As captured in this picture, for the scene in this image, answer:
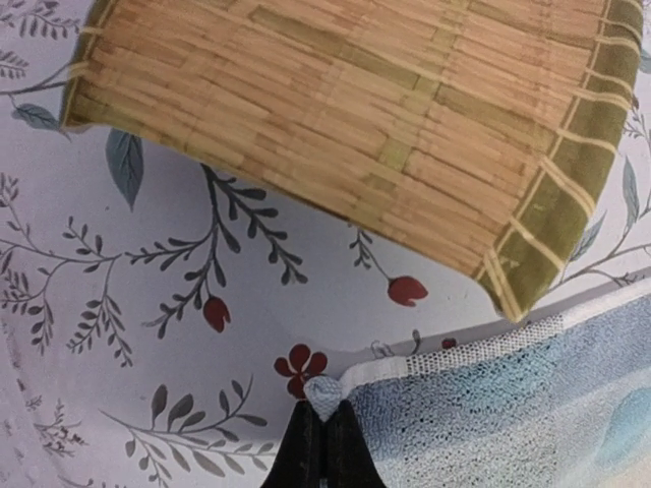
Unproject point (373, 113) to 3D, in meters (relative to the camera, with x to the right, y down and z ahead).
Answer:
(0.012, -0.029, 0.076)

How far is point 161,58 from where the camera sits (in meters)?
0.072

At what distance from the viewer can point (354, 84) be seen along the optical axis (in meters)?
0.077

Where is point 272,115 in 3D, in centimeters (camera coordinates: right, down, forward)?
(-1.1, -2.8, 7.5)

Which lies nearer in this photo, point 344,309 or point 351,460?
point 351,460

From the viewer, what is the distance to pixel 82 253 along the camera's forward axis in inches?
3.86

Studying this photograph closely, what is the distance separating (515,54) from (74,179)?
0.146 m

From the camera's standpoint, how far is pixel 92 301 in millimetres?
98

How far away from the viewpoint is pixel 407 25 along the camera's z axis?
0.084 m

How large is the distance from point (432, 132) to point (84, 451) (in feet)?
0.541

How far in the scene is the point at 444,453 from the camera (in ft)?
0.324

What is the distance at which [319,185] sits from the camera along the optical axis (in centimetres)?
7.3

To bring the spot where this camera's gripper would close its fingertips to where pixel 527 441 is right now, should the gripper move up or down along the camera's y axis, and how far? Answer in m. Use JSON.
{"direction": "down", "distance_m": 0.025}

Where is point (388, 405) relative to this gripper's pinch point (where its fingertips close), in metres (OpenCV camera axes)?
(0.020, 0.000, 0.005)

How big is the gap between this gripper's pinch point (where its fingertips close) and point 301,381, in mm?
12

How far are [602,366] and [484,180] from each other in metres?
0.102

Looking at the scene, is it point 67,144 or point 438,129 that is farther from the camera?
point 67,144

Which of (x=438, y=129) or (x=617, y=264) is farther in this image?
(x=617, y=264)

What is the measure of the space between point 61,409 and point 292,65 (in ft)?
0.479

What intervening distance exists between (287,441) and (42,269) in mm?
104

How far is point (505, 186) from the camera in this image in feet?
0.235

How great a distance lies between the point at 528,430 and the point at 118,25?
0.605ft

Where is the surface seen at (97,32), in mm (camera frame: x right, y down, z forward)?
(-59, -54, 66)

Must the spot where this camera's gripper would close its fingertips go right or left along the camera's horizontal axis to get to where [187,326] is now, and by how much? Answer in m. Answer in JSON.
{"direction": "left", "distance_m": 0.042}

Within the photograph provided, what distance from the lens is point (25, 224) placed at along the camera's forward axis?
98 mm
